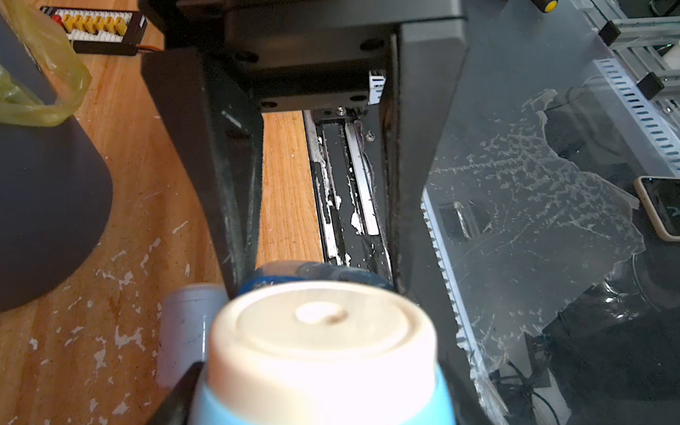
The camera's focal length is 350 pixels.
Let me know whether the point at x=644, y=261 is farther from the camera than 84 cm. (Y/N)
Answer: N
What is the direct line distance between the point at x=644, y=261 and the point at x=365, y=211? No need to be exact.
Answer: 31 cm
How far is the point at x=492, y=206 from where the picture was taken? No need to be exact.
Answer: 42 cm
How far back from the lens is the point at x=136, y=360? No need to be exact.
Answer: 31 cm
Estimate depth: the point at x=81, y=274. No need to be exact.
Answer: 33 cm
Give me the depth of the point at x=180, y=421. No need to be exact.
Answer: 7 cm
